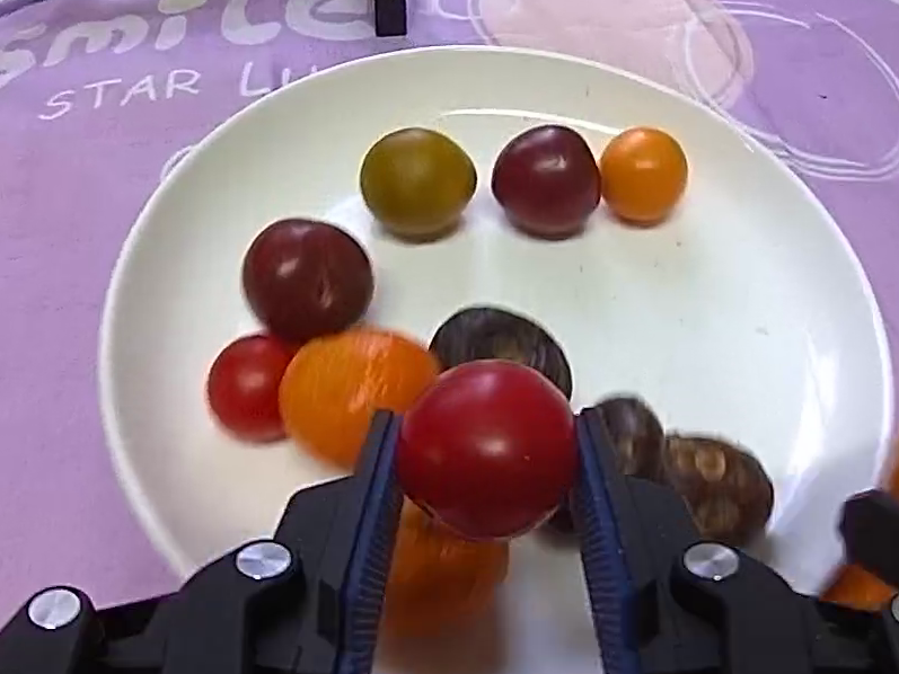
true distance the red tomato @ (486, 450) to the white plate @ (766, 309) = 18 cm
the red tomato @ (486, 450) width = 3 cm
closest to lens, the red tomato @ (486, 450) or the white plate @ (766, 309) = The red tomato
